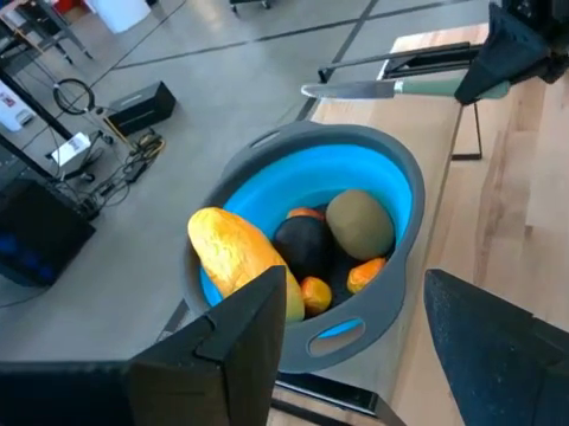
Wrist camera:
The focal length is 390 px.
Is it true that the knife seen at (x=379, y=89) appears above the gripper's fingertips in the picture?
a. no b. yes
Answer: b.
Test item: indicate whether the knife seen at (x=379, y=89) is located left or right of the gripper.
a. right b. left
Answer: a.
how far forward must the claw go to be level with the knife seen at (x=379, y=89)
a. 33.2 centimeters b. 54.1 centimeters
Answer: a.
